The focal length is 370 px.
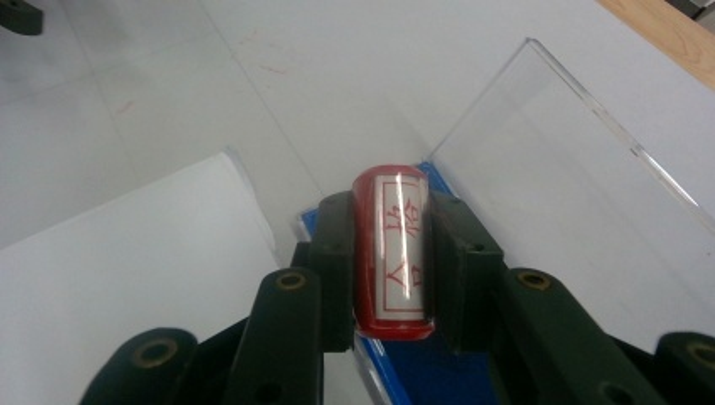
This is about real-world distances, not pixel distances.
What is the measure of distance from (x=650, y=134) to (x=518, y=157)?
10.5cm

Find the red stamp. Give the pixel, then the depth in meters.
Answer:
(397,253), 0.085 meters

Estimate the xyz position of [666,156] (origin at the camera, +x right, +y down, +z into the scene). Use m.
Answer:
(0.213, -0.031, 0.250)

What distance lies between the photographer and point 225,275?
7.69 inches

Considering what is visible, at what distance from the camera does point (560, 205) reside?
0.228m

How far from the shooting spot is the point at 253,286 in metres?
0.194

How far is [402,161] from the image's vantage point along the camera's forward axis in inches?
9.26

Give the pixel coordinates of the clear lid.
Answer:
(575, 169)

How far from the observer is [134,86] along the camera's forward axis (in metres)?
0.250

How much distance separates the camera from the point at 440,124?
0.250 m

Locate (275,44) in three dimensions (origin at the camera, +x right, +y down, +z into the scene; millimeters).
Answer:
(-61, -118, 275)

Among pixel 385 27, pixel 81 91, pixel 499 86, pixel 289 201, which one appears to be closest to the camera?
pixel 499 86

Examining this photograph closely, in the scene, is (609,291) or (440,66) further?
(440,66)

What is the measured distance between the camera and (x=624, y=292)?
8.09 inches

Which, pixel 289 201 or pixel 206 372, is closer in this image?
pixel 206 372

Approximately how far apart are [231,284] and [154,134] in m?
0.116

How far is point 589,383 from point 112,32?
1.122 ft

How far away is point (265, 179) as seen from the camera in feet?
0.736

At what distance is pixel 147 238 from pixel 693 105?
1.267 ft
